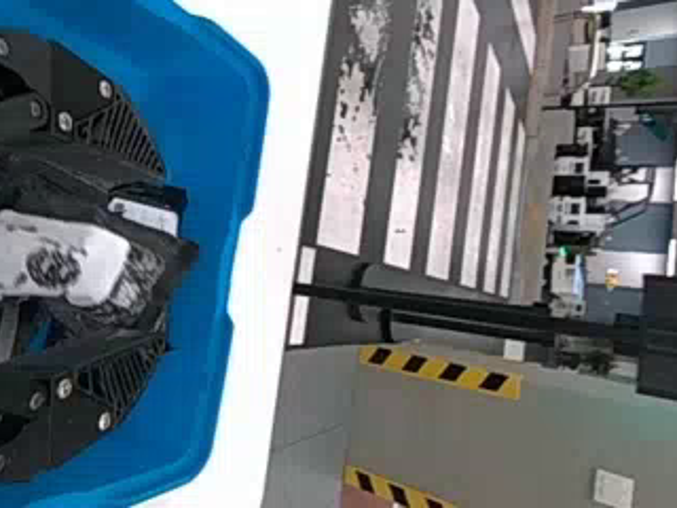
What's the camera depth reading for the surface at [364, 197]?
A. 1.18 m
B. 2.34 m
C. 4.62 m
B.

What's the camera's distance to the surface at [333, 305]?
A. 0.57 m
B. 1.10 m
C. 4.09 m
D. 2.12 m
D.

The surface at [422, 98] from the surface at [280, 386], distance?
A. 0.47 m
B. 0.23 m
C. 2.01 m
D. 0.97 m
C.

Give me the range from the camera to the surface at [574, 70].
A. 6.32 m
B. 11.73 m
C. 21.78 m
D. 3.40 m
A.

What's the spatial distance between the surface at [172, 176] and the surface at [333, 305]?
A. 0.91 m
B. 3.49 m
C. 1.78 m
C.

